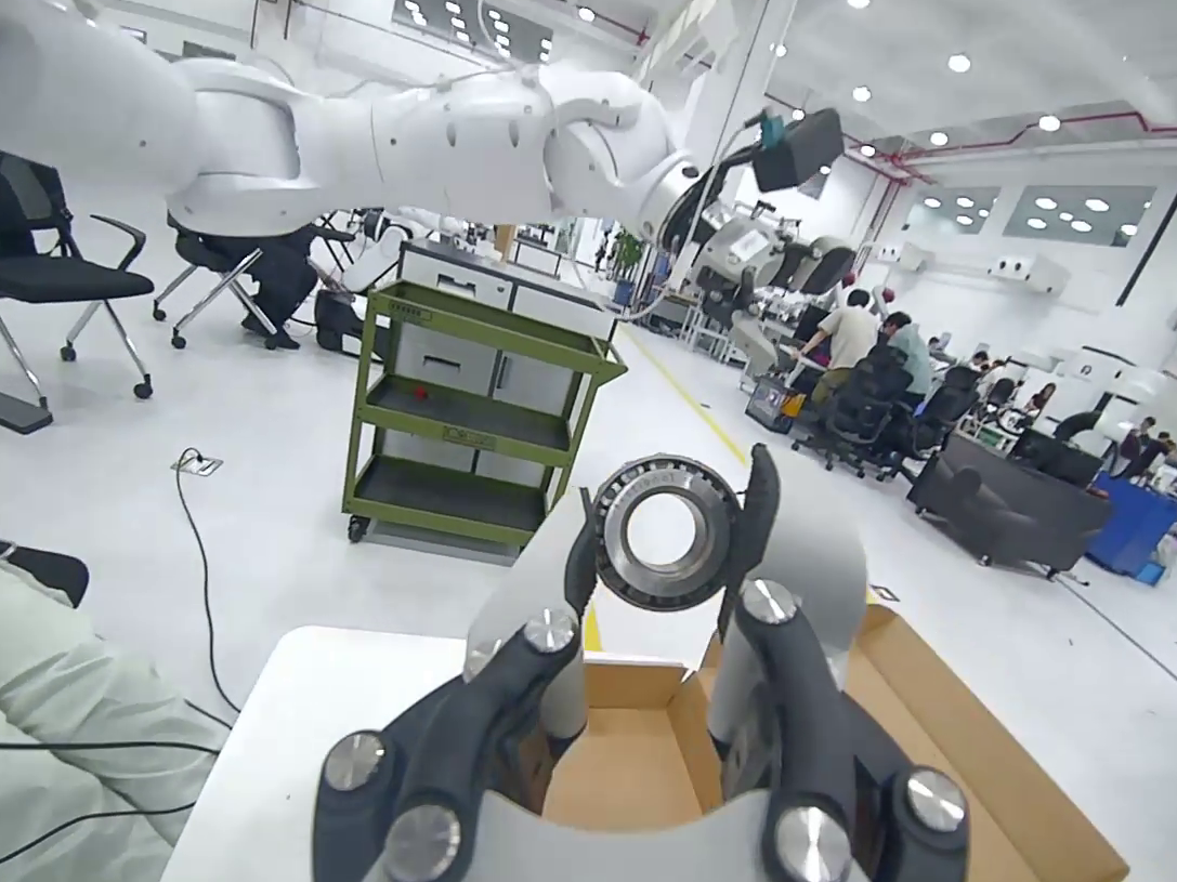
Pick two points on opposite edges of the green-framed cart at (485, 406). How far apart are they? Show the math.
Real size ≈ 71.5 cm
Endpoints: (463, 541), (501, 310)
Apparent size = √((501 − 463)² + (541 − 310)²) = 234 px
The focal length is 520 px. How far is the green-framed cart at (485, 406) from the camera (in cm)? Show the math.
Distance from the camera = focal length × real size / apparent size = 520 × 71.5 / 234 = 158.9 cm
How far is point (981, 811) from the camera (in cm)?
44.1
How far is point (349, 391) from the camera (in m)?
2.456
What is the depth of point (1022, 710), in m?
1.959
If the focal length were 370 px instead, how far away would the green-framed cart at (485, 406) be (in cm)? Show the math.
Distance from the camera = focal length × real size / apparent size = 370 × 71.5 / 234 = 113.1 cm
